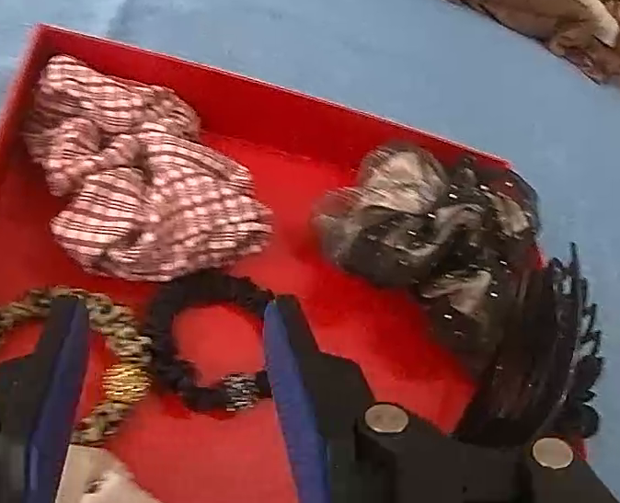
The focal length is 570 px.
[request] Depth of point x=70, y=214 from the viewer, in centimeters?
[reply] 16 centimeters
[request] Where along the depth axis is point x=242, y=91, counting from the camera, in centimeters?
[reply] 22 centimeters
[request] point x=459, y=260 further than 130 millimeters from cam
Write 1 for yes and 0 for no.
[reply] 1
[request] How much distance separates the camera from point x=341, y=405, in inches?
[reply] 4 inches
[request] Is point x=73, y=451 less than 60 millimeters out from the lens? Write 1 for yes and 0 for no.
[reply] 0
